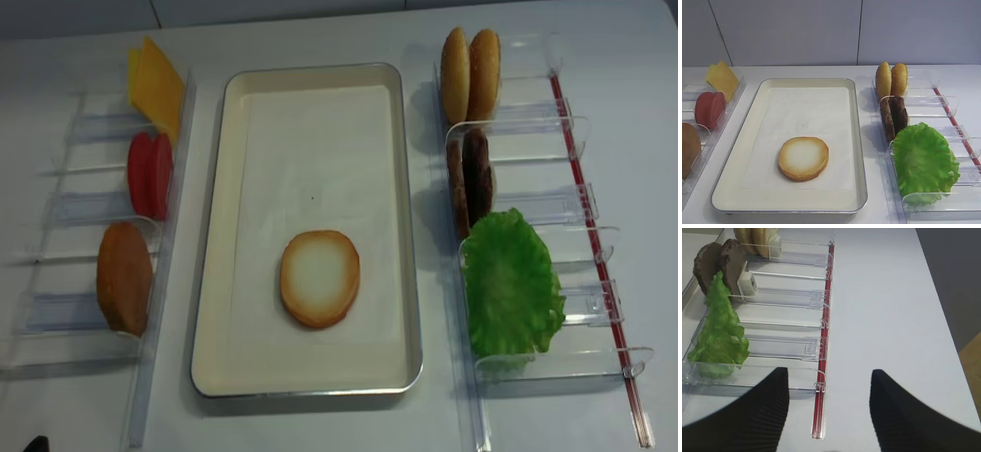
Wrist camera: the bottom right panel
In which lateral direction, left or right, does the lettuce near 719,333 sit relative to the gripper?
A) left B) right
A
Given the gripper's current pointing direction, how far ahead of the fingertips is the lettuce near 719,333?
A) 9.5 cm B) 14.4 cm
B
